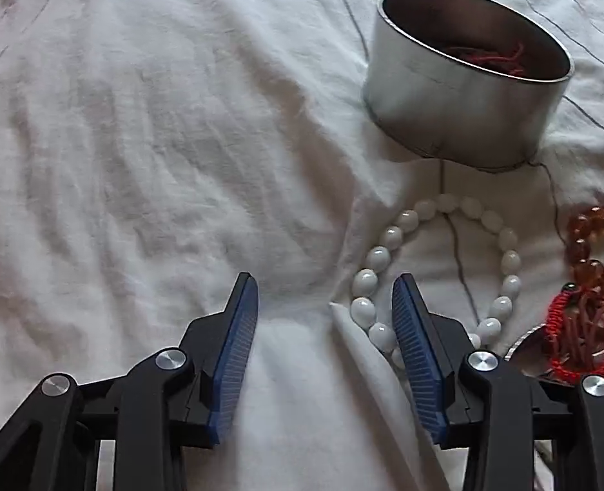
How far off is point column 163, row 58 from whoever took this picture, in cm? It's 17.0 centimetres away.
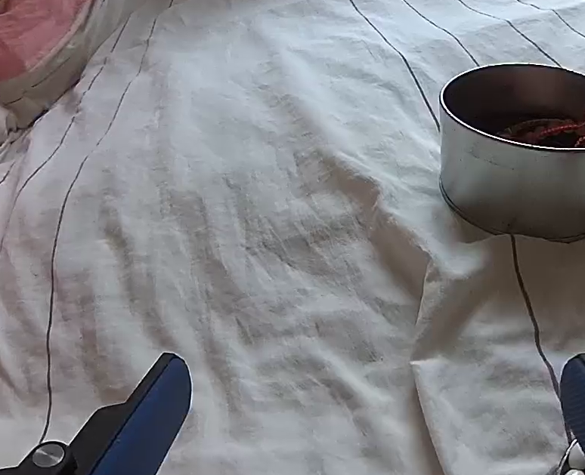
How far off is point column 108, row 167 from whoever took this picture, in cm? It's 27.8 centimetres away.
